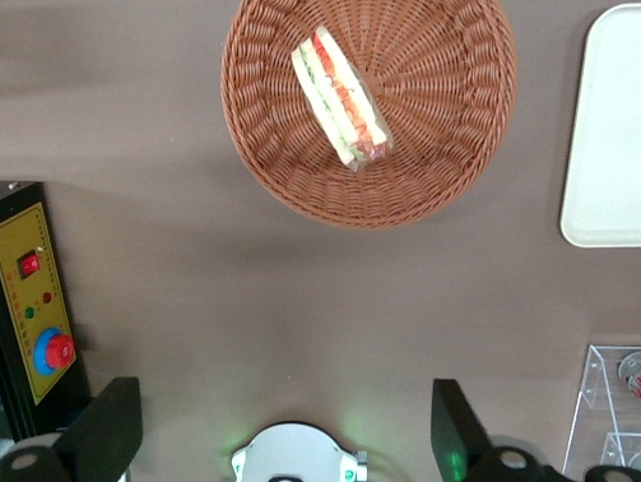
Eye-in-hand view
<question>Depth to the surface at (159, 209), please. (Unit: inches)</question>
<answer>24.2 in</answer>
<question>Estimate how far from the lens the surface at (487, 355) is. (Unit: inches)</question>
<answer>26.1 in</answer>
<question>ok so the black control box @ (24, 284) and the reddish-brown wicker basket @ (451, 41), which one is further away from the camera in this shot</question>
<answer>the black control box</answer>
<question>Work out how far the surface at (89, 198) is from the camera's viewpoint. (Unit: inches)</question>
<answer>24.2 in</answer>
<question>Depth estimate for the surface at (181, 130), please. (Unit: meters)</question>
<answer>0.573 m</answer>
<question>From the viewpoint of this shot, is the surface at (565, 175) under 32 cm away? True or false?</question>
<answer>false</answer>
